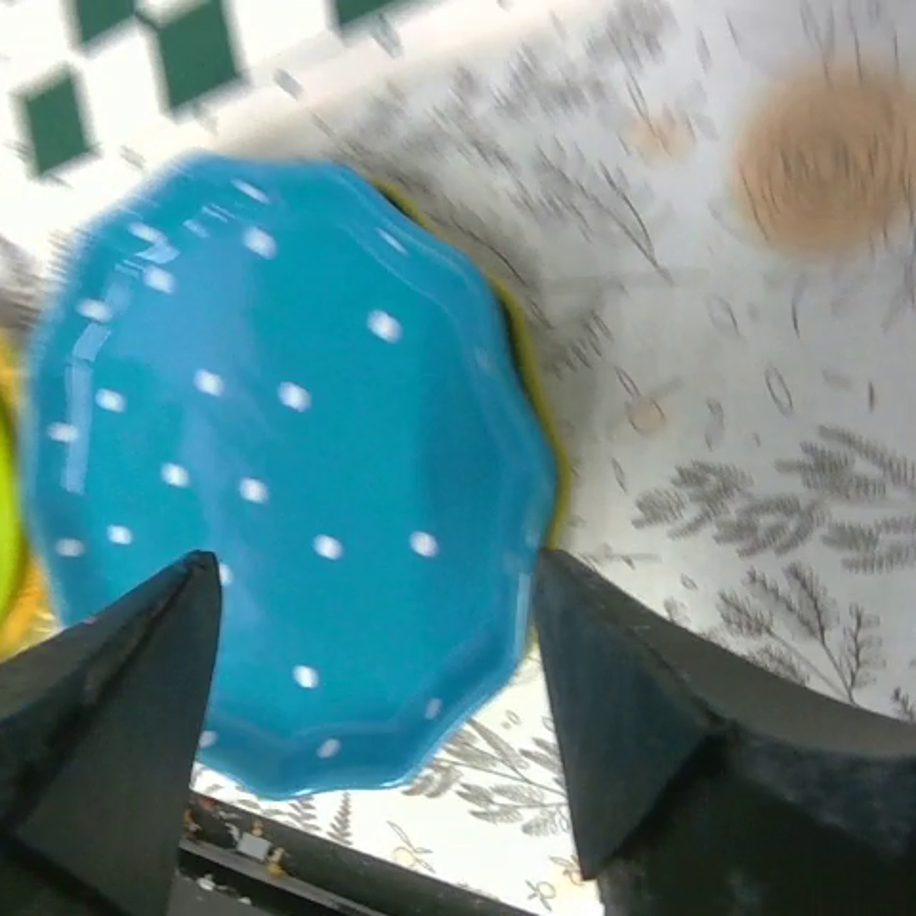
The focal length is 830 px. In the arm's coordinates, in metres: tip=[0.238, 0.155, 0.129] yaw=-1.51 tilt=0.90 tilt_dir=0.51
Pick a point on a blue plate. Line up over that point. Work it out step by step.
Blue plate: pixel (279, 418)
Where the gripper would land: (518, 515)
Offset right in the image: about -0.082 m
Offset up in the image: about 0.024 m
Image right, in the arm's axes = (cos(yaw), sin(yaw)) = (cos(-1.51), sin(-1.51)) = (0.061, -0.998)
Image up, in the arm's axes = (-sin(yaw), cos(yaw)) = (0.998, 0.061)
Move = offset right * image right + offset up * image up = -0.082 * (0.061, -0.998) + 0.024 * (0.998, 0.061) = (0.019, 0.083) m
Target = tip + move = (0.238, 0.155) + (0.019, 0.083) = (0.257, 0.238) m
Length of the move = sqrt(0.019^2 + 0.083^2) = 0.085 m
Already lined up (within 0.02 m)? 0.085 >= 0.02, so no
